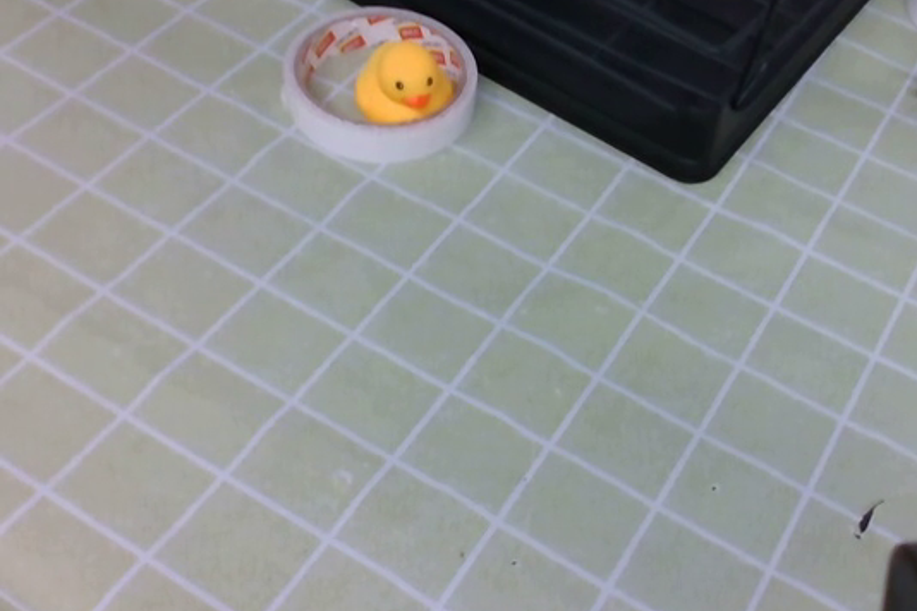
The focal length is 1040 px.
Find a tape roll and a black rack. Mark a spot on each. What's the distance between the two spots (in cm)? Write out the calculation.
Tape roll: at (356, 30), depth ≈ 53.8 cm
Black rack: at (658, 24), depth ≈ 53.3 cm
Difference in the image plane ≈ 15.5 cm
Depth difference = 53.8 - 53.3 = 0.5 cm
Straight-line distance = √(difference in the image plane² + depth difference²) = √(15.5² + 0.5²) = 15.5 cm
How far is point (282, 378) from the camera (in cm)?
42.6
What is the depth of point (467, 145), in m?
0.516
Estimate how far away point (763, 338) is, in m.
0.466
